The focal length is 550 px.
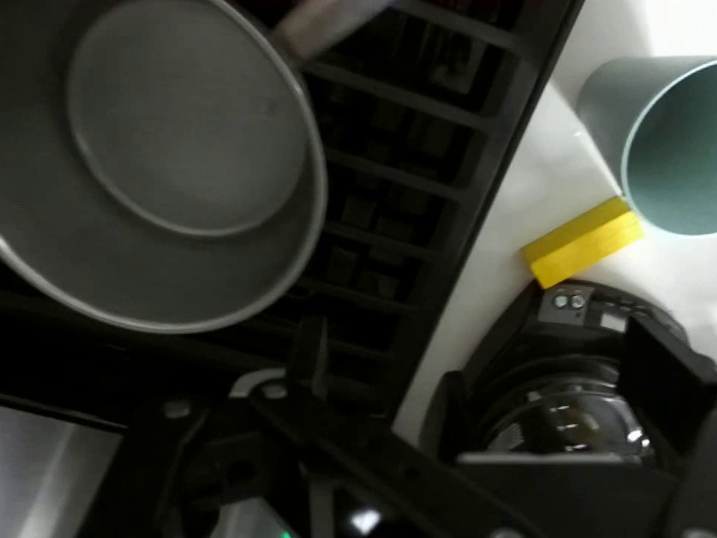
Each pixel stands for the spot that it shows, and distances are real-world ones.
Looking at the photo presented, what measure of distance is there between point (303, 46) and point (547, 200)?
23.7 cm

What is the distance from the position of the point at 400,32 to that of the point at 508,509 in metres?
0.347

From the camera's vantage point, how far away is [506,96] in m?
0.347

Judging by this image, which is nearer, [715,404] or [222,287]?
[715,404]

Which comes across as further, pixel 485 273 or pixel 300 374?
pixel 485 273

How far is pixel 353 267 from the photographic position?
0.437m

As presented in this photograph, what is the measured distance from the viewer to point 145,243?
37.9cm

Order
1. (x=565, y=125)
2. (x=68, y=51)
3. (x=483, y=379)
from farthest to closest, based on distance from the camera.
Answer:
(x=483, y=379) → (x=565, y=125) → (x=68, y=51)

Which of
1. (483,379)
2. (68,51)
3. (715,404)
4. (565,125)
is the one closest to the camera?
(715,404)

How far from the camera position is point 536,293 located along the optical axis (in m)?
0.430

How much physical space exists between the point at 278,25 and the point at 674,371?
215 millimetres

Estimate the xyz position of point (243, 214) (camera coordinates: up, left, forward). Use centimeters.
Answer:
(3.8, 8.0, 38.5)

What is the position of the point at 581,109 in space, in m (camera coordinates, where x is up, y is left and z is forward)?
(0.107, -0.149, 0.363)

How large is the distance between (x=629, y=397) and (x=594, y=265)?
1.006ft

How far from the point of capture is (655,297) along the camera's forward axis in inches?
17.57

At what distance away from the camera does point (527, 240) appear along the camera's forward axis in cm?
42.9

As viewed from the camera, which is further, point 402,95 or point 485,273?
point 485,273

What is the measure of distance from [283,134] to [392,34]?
10.0 centimetres

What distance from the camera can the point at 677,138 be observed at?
0.338m

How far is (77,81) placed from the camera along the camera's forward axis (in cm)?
33.7

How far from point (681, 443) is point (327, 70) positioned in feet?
0.931

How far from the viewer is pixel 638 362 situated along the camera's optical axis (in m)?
0.149

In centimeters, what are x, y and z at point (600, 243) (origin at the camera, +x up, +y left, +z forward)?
(1.8, -17.9, 40.1)
